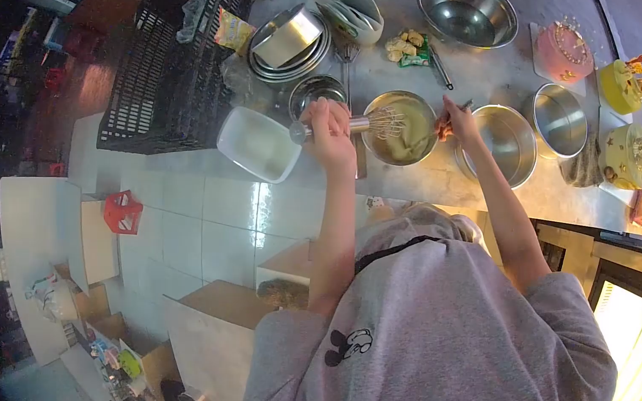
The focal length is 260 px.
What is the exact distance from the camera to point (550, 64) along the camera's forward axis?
43.2 centimetres

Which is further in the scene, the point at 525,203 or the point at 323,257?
the point at 525,203

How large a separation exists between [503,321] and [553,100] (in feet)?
2.176

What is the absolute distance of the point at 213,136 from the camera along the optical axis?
2.006 ft

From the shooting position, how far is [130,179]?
1660 millimetres

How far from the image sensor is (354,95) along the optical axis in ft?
1.947

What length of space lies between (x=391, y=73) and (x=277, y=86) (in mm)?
287

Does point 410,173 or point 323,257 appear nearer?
point 323,257

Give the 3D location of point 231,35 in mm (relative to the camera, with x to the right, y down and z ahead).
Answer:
(-254, -435, 565)

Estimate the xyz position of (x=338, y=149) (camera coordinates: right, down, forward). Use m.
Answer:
(0.019, -0.057, 0.287)

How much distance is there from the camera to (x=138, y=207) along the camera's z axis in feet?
5.540

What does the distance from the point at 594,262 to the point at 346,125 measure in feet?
3.033

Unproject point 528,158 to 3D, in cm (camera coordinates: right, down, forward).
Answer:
(47.3, -10.2, 45.6)

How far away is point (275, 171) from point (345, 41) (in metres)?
0.387

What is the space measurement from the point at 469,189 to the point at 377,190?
219 millimetres

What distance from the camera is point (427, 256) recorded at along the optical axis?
299 millimetres

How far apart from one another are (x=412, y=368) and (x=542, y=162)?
0.628 m

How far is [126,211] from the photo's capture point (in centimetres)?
174.7

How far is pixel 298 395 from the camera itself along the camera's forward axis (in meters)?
0.171

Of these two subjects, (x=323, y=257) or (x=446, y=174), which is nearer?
(x=323, y=257)

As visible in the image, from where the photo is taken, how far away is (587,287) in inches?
19.79
